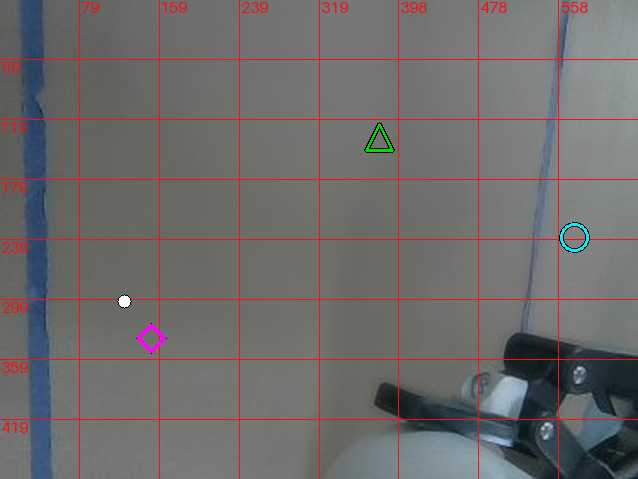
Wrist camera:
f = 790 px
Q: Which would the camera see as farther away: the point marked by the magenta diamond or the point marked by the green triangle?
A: the point marked by the green triangle
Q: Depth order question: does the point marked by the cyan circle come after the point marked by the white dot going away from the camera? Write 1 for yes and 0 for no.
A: 1
